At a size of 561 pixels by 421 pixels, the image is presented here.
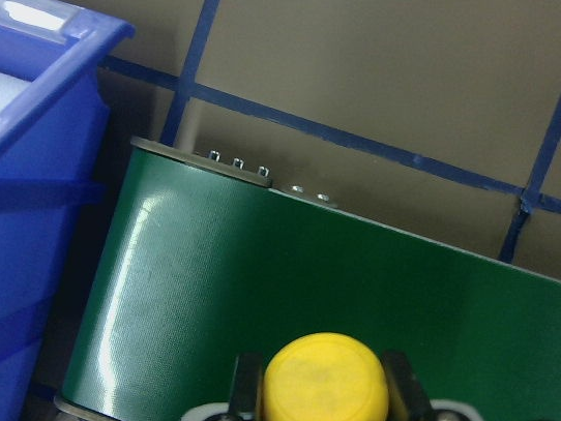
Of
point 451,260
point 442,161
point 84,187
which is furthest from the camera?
point 442,161

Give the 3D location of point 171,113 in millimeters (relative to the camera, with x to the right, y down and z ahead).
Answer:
(-75, -67, 334)

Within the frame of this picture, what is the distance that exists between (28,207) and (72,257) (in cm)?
9.6

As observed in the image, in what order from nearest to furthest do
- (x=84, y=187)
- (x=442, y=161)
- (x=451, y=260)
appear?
(x=451, y=260)
(x=84, y=187)
(x=442, y=161)

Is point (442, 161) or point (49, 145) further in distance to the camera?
point (442, 161)

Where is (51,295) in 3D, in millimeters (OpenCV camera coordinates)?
(-148, 55, 314)

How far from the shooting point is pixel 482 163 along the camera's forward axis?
0.330 m

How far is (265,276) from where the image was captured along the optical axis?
0.862 feet

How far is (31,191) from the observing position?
0.801 ft

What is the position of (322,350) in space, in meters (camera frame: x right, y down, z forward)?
(0.013, 0.043, 0.147)

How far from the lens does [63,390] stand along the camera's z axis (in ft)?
0.911

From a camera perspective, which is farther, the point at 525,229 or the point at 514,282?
the point at 525,229

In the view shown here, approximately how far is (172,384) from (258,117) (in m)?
0.178

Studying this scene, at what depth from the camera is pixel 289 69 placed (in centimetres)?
32.7

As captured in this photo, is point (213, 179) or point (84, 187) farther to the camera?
point (84, 187)

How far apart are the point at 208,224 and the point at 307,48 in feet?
0.478

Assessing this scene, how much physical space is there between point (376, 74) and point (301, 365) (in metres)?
0.235

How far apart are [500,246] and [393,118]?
0.117 metres

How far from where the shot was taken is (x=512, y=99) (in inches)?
12.74

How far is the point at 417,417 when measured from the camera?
11.8 centimetres

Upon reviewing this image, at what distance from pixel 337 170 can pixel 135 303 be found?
0.158 metres

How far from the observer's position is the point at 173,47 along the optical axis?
0.330 m

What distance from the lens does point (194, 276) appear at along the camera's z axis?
0.264m
